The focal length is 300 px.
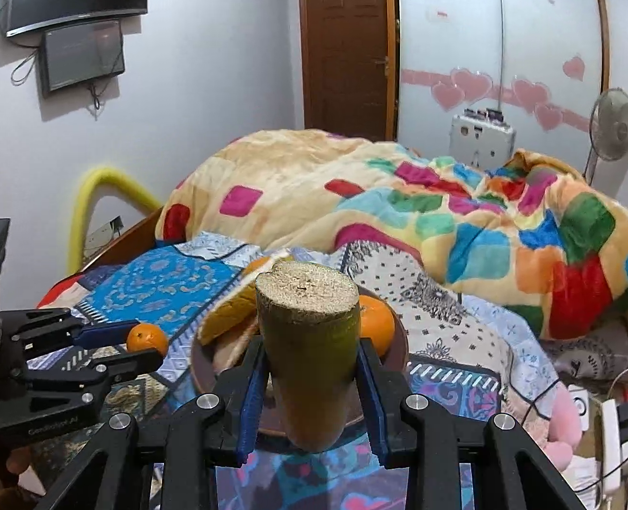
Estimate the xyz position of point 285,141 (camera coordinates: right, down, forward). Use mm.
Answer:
(-84, -343, 844)

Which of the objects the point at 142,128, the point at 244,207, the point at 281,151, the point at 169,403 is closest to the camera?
the point at 169,403

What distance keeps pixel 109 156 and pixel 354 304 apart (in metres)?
1.455

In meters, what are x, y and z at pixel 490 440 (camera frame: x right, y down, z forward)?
(0.047, 0.048, 0.056)

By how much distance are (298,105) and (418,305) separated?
2763 millimetres

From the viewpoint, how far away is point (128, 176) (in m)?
1.201

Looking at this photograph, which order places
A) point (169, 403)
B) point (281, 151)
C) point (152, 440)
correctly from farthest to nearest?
point (281, 151) > point (169, 403) > point (152, 440)

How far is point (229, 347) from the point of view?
228 mm

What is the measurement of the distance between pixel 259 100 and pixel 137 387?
2336mm

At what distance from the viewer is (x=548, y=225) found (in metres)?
0.509

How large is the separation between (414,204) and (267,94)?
206.7cm

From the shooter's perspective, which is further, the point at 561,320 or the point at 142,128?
the point at 142,128

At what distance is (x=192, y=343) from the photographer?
0.247m

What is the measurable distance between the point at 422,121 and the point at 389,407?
2051 millimetres

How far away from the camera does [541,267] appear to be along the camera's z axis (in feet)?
1.357

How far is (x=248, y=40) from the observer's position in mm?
1754

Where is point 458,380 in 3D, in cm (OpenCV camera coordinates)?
(13.0, 11.0, 22.6)

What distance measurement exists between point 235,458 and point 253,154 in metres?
0.782

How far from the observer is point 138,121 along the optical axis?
1.181 meters

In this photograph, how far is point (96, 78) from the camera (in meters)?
0.823

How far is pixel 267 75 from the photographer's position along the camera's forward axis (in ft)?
6.924

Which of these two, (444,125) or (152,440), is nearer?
(152,440)

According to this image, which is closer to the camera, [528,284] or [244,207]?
[528,284]
